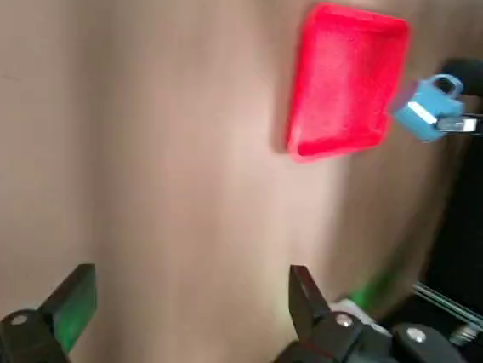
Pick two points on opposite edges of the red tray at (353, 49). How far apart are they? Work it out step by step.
Real span ≈ 26.3 cm
Opposite edges: (336, 154), (360, 10)
Span in pixels = √((360 − 336)² + (154 − 10)²) = 146 px
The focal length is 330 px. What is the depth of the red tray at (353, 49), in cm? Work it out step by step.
Distance = focal length × real span ÷ span in pixels = 330 × 26.3 ÷ 146 = 59.4 cm
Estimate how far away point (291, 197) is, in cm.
65.9
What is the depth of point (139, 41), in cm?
38.7
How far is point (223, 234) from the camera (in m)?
0.574
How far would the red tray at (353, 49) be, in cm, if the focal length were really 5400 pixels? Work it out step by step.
Distance = focal length × real span ÷ span in pixels = 5400 × 26.3 ÷ 146 = 972.7 cm
